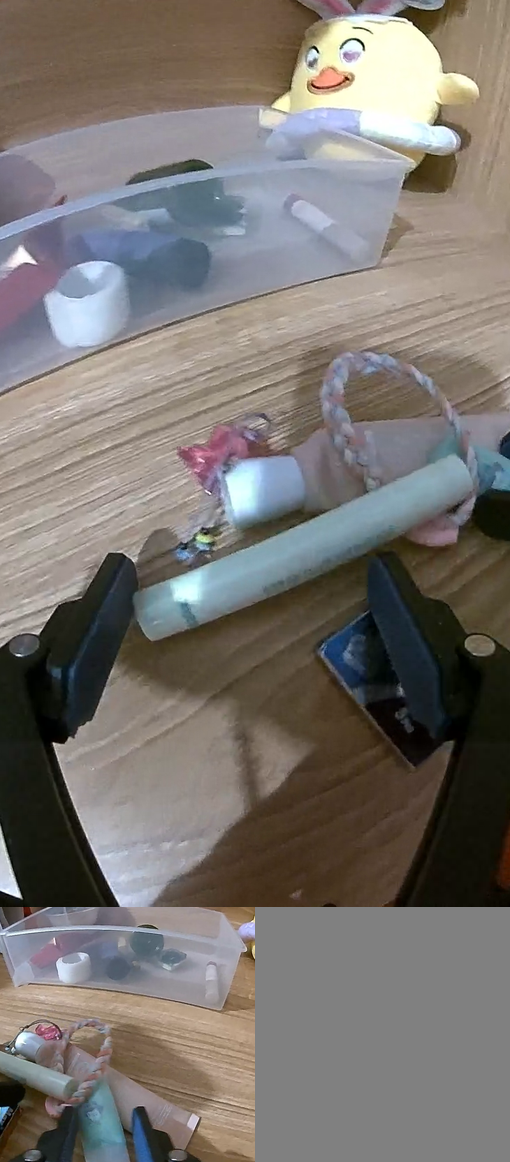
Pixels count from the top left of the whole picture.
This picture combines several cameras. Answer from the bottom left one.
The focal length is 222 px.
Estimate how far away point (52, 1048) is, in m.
0.156
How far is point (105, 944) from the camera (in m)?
0.189
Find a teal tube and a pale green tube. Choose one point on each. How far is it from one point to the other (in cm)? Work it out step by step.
Teal tube: at (104, 1140), depth ≈ 11.3 cm
Pale green tube: at (28, 1072), depth ≈ 14.0 cm
Difference across the image ≈ 6.1 cm
Depth difference = 14.0 - 11.3 = 2.7 cm
Total distance = sqrt(difference across the image^2 + depth difference^2) = sqrt(6.1^2 + 2.7^2) = 6.7 cm
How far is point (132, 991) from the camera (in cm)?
22.6
